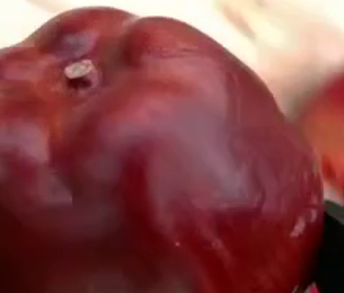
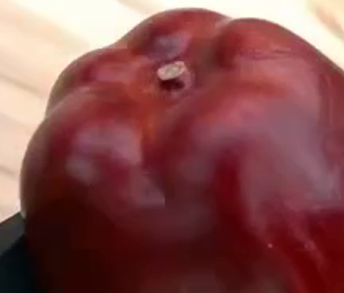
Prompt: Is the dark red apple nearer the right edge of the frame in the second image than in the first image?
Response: Yes

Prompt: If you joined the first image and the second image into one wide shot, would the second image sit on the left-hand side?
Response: Yes

